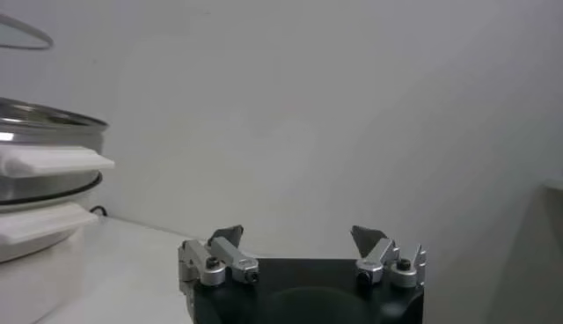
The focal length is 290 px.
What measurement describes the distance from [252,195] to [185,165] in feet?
0.51

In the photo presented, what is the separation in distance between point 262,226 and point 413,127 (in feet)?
1.15

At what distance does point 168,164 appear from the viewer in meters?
0.60

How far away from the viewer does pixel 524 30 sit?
1.624 ft

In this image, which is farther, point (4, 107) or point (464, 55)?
point (464, 55)

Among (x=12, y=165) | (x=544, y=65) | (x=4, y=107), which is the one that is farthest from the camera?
(x=544, y=65)

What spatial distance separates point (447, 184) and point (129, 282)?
1.836 feet

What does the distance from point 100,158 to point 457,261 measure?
603mm

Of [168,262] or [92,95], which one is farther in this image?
[92,95]

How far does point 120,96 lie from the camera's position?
615mm

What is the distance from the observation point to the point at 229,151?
0.59m

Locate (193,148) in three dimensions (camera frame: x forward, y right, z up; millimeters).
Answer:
(597, -190, 31)

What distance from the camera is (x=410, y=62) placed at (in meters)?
0.52

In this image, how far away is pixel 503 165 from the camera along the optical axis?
517 mm

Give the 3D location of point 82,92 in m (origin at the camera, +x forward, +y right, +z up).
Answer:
(0.625, -0.444, 0.154)

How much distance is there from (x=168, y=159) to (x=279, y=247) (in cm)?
29.5

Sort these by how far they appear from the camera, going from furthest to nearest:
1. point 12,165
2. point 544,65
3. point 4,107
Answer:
1. point 544,65
2. point 4,107
3. point 12,165

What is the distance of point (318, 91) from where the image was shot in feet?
1.81

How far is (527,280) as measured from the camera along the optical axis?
1.730 ft

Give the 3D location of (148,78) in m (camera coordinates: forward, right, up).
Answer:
(0.607, -0.289, 0.179)

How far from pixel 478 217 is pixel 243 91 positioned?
0.51 m

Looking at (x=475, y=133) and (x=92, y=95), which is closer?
(x=475, y=133)

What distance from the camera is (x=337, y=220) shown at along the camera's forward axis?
1.857 ft
